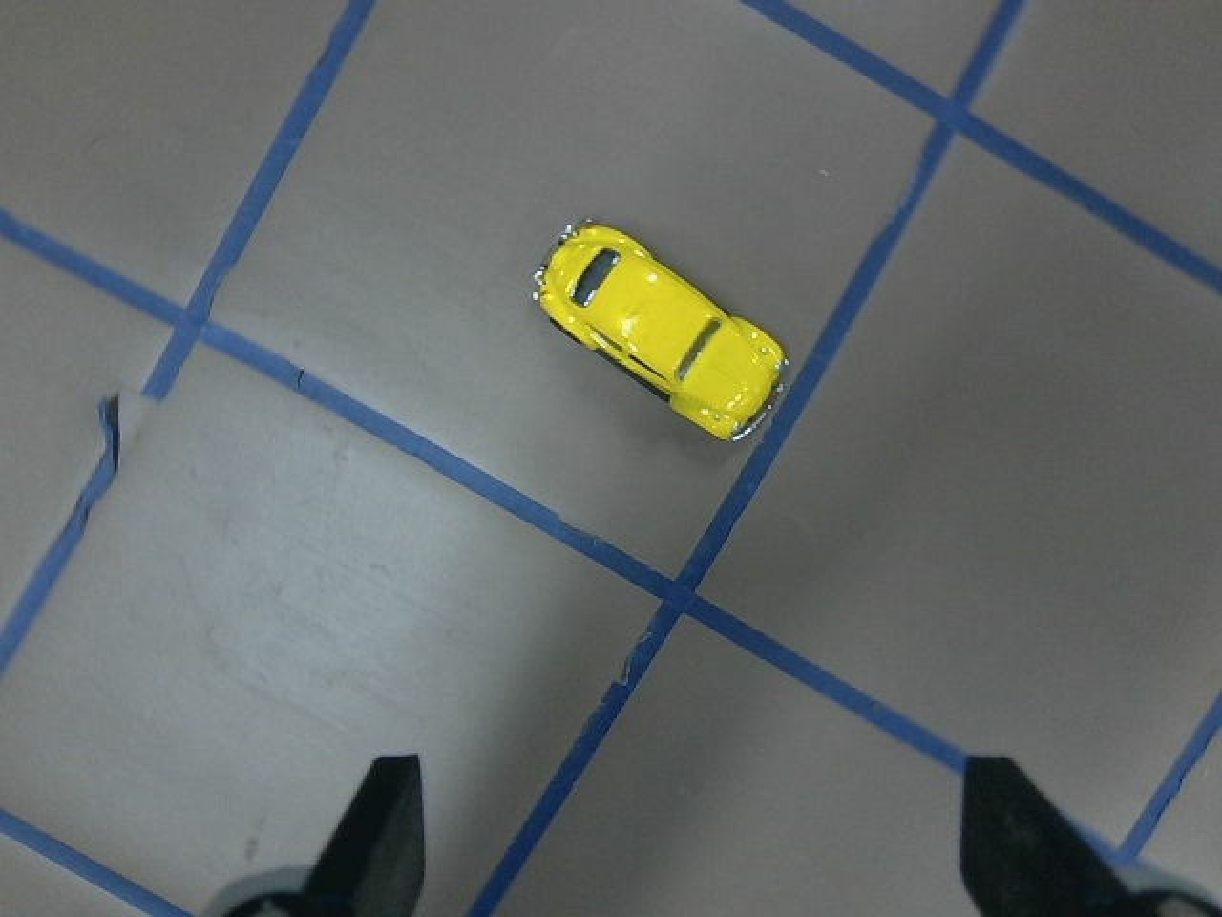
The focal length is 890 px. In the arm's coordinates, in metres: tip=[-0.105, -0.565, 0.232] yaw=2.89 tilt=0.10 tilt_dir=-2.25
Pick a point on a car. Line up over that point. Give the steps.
Car: at (604, 291)
Going straight down, the gripper lands at: (628, 577)
Error right in the picture: about -0.009 m
Error up in the picture: about 0.120 m
Picture right, in the arm's axes = (cos(yaw), sin(yaw)) = (cos(2.89), sin(2.89)) = (-0.969, 0.249)
Picture up, in the arm's axes = (-sin(yaw), cos(yaw)) = (-0.249, -0.969)
Move = error right * picture right + error up * picture up = -0.009 * (-0.969, 0.249) + 0.120 * (-0.249, -0.969) = (-0.021, -0.119) m
Goal = tip + move = (-0.105, -0.565) + (-0.021, -0.119) = (-0.126, -0.684) m
Length of the move = sqrt((-0.021)^2 + (-0.119)^2) = 0.121 m
Lined up before the move (within 0.02 m)? 0.121 >= 0.02, so no
